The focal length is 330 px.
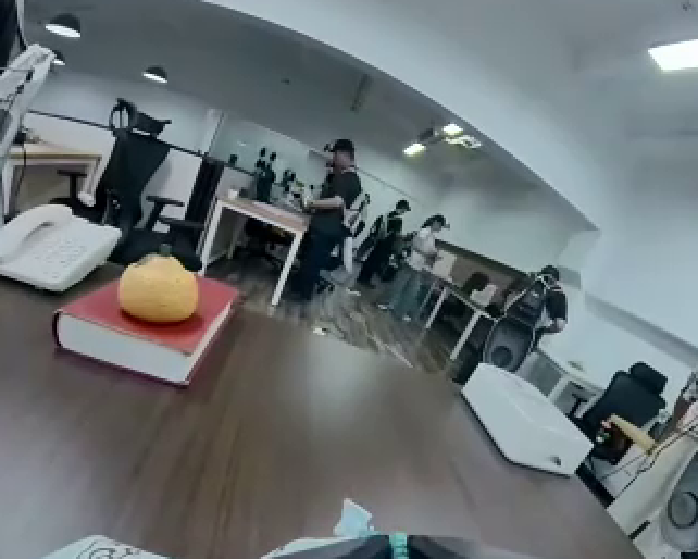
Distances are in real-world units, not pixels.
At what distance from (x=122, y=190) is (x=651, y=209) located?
431.1cm

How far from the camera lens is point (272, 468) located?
0.942 ft

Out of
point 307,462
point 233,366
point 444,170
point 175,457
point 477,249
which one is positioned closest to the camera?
point 175,457

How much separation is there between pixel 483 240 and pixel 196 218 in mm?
3975

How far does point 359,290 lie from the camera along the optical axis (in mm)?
5068

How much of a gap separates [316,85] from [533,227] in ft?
13.067

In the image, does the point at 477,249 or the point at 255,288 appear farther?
the point at 477,249

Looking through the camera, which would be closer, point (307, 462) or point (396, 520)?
point (396, 520)

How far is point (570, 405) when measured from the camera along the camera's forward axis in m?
2.259

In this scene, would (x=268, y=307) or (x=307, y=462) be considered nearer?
(x=307, y=462)

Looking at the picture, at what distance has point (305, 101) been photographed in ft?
17.479

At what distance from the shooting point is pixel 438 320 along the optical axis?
4847mm

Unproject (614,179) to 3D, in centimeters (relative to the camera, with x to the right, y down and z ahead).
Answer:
(266.4, -123.3, 284.6)

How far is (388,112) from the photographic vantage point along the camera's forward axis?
5466 mm

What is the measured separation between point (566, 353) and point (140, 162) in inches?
155.98

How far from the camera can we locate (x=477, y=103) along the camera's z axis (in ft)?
8.687

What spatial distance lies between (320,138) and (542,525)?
19.220ft

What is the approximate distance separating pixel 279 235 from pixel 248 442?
3971 millimetres

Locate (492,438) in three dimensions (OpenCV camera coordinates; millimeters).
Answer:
(274, 295, 530)

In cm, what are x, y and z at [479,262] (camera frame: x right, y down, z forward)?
(192.3, -32.3, 473.3)

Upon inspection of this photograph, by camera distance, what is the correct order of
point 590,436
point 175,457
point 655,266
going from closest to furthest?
point 175,457 → point 590,436 → point 655,266

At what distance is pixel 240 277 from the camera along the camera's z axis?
11.166 feet

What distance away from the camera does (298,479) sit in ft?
0.929
